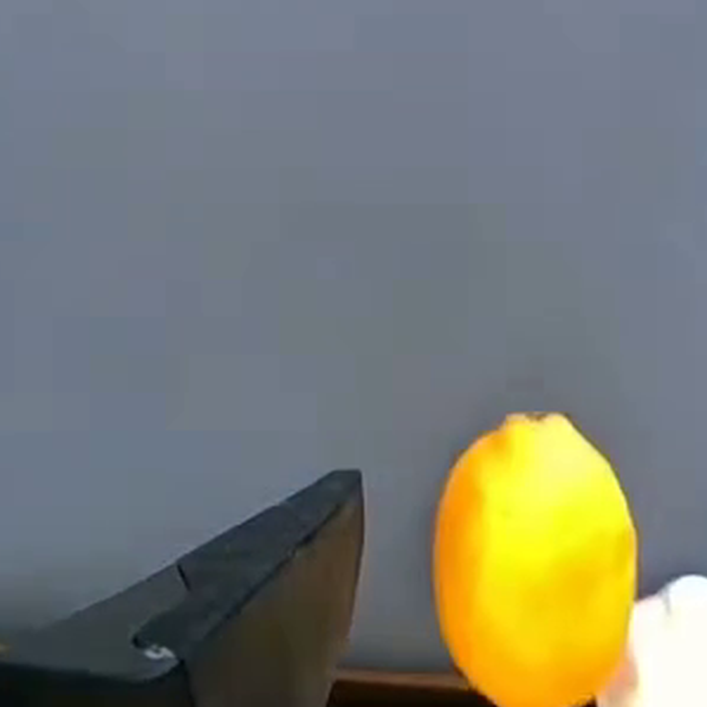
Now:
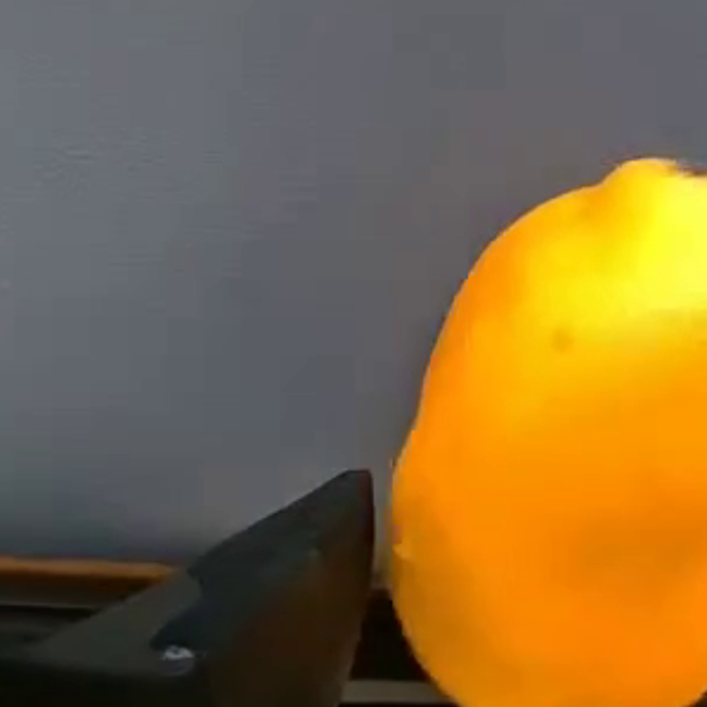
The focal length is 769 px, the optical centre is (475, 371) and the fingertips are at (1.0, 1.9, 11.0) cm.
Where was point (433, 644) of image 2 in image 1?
[483, 666]
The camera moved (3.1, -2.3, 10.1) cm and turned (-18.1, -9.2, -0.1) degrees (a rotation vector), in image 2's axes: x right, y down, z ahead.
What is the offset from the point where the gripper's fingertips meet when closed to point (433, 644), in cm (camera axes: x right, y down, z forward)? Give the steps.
Same point in image 1: (483, 666)
Lens distortion: small
Without the rotation = (483, 666) rotated by (18.1, 9.2, 0.1) degrees = (604, 412)
Disparity in y = 412 - 644 = -232 px
Pixels from centre = 412 - 371 = 41 px
Depth = (focal length * move down - pixels from centre * move ahead) / disparity = (769 * (-2.3) - 41 * 10.1) / (-232) = (-1768.7 - 414.1) / (-232) = -2182.8 / (-232) = 9.4 cm
Right of the camera = (x - centre x) * depth / focal length = (433 - 475) * 9.4 / 769 = -0.5 cm
Down from the camera = (y - centre y) * depth / focal length = (644 - 371) * 9.4 / 769 = 3.3 cm
From the fingertips = (right, down, depth) - fingertips = (-0.5, 3.3, 9.4) - (1.0, 1.9, 11.0) = (-1.5, 1.4, -1.6) cm
Between the fingers? yes
